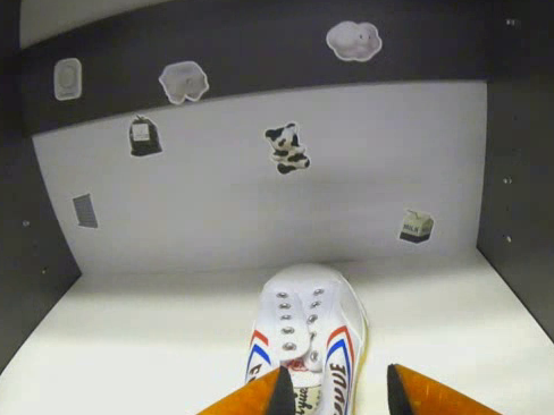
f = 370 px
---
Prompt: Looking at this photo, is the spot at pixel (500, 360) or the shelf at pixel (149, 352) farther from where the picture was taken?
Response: the shelf at pixel (149, 352)

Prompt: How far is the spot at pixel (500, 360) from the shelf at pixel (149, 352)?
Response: 288 mm

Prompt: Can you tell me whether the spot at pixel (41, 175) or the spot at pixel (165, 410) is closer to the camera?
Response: the spot at pixel (165, 410)

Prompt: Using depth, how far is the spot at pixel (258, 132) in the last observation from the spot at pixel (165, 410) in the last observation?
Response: 279 mm

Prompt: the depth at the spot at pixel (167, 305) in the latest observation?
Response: 351 mm

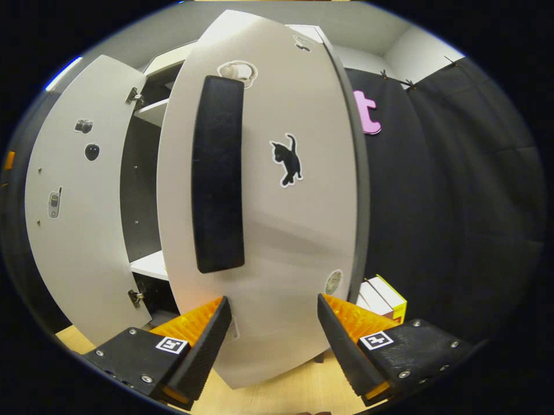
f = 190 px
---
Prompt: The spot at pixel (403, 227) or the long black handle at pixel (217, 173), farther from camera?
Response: the spot at pixel (403, 227)

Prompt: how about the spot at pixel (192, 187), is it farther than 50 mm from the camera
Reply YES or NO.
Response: YES

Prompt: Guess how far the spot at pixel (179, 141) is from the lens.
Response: 102 mm

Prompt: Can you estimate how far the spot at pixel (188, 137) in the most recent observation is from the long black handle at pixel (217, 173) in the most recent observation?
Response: 36 mm

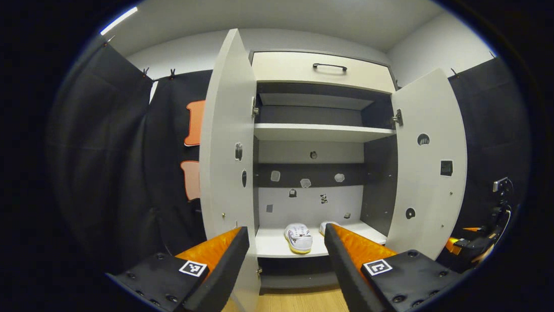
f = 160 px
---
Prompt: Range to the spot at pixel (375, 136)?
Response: 534 mm

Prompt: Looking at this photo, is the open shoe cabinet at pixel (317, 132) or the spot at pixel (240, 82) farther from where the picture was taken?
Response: the open shoe cabinet at pixel (317, 132)

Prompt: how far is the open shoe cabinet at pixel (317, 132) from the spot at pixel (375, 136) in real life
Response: 246 mm

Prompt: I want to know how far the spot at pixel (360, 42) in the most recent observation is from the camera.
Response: 1101 mm

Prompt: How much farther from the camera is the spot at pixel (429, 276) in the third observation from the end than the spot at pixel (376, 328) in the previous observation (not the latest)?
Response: 260 mm

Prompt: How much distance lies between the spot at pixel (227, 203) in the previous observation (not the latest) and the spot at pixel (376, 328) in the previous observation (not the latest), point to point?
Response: 131 mm

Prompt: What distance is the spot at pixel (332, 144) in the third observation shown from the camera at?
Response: 724 mm

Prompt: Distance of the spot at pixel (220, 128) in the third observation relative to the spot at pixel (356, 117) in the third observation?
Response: 728 mm

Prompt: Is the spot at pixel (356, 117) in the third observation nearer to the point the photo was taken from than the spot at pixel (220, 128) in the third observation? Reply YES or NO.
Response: NO

